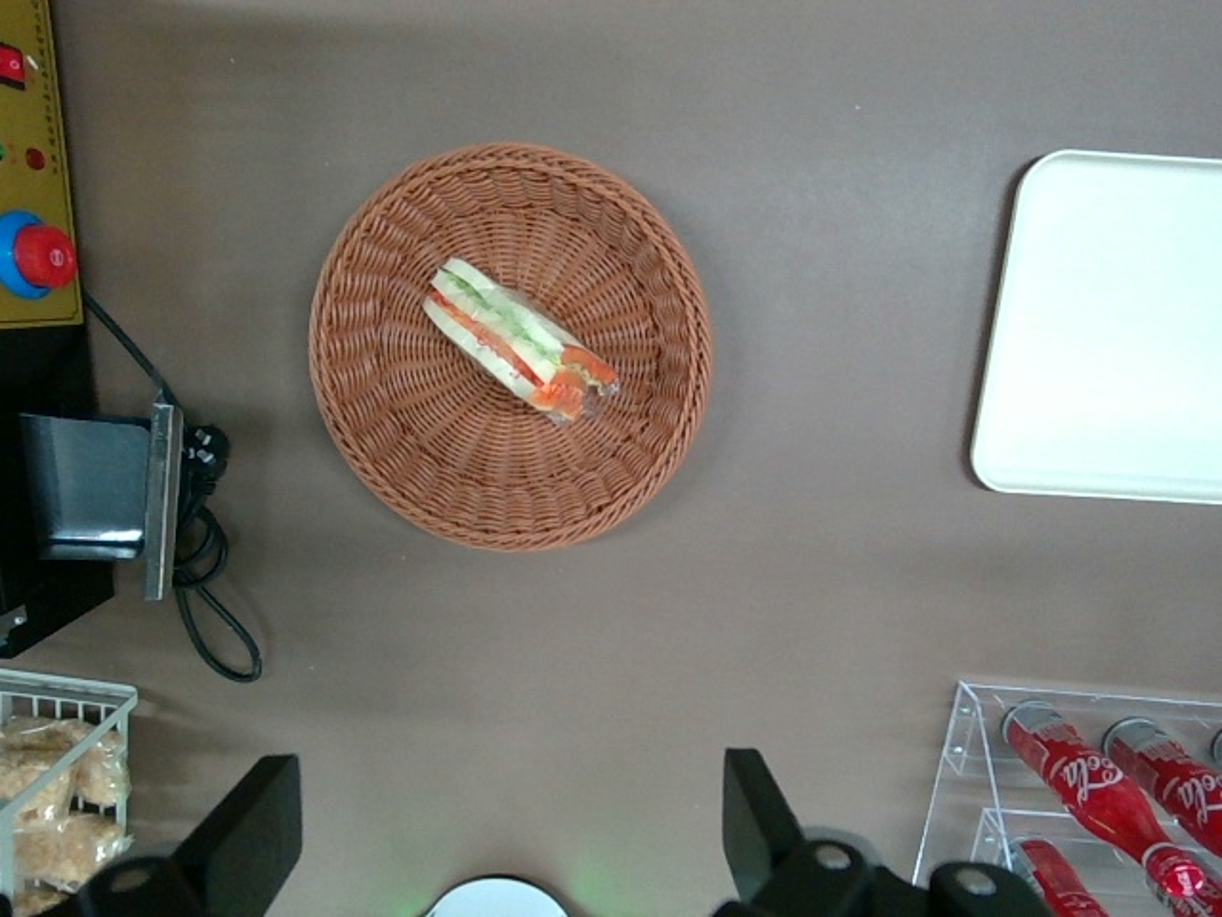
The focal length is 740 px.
[INFO] the reddish-brown wicker basket at (464, 459) width, estimated: 0.290 m.
[INFO] depth to the reddish-brown wicker basket at (464, 459): 0.596 m.
